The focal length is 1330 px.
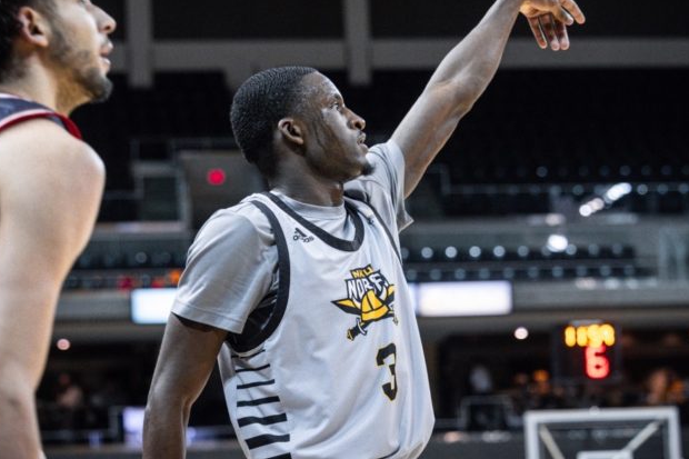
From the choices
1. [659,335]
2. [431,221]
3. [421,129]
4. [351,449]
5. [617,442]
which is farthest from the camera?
[659,335]

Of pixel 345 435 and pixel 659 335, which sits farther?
pixel 659 335

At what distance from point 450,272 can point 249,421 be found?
46.5 feet

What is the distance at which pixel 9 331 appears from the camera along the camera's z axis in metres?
1.81

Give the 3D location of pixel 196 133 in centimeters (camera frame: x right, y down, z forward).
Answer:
(-214, -138, 1918)

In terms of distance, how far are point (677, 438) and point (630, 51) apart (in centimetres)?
937

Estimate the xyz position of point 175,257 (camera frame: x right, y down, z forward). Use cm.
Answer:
(-208, 34, 1628)

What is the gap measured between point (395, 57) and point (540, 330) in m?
4.88

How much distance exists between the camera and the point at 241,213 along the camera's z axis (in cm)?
295

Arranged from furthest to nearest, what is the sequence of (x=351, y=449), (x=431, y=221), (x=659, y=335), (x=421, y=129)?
(x=659, y=335), (x=431, y=221), (x=421, y=129), (x=351, y=449)

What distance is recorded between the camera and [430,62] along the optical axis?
69.4ft

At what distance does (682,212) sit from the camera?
1773 centimetres

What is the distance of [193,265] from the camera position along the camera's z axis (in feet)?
9.49

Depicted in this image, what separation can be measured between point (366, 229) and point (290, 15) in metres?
18.3

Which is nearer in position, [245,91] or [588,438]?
[245,91]

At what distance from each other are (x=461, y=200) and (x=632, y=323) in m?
3.94

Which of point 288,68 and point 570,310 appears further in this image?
point 570,310

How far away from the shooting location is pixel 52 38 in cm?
214

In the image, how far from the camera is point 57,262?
1.89 m

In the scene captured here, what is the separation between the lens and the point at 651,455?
13.6 m

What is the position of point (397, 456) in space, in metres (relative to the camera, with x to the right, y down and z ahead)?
(0.11, 0.49, 2.90)

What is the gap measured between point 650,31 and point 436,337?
640cm

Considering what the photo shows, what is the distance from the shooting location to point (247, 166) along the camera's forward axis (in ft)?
54.4
